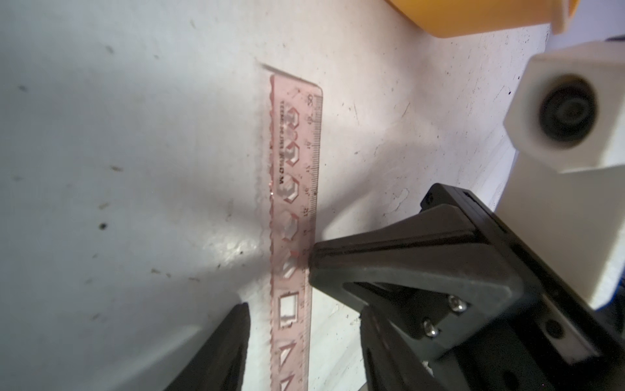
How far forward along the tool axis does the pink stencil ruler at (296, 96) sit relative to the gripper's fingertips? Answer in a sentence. Along where the gripper points, the separation between its tips and the pink stencil ruler at (296, 96) is 37mm.
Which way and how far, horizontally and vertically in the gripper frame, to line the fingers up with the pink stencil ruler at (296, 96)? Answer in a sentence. The in-plane displacement from the gripper axis to the pink stencil ruler at (296, 96) amounts to 5mm to the left and 80mm up.
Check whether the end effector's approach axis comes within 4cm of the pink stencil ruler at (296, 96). Nope.
